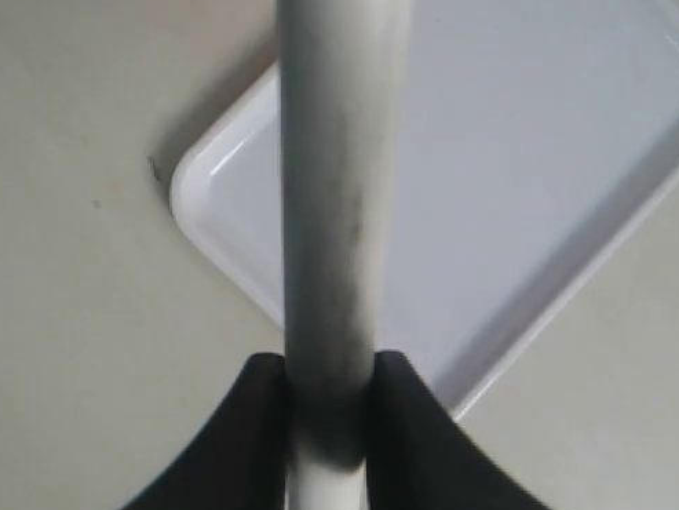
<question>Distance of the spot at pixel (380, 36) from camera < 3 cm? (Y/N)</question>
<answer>N</answer>
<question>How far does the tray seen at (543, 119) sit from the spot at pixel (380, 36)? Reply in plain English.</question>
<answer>The spot at pixel (380, 36) and the tray seen at (543, 119) are 31.0 cm apart.</answer>
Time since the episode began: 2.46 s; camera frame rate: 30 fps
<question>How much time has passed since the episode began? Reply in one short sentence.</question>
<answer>2.46 s have passed since the episode began.</answer>
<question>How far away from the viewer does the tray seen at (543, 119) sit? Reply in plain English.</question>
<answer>The scene depth at the tray seen at (543, 119) is 36.5 cm.</answer>
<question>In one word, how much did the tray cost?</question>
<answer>Unknown</answer>
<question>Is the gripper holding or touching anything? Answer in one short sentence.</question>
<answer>Yes, the dark gripper fingers appear to be holding a long, pale, rounded object.</answer>
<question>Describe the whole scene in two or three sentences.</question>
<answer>A long, pale, rounded object runs down the middle of the view, between two dark gripper fingers at the bottom. Behind it, a white tray with a raised rim and rounded corners lies at an angle on a plain, light surface.</answer>
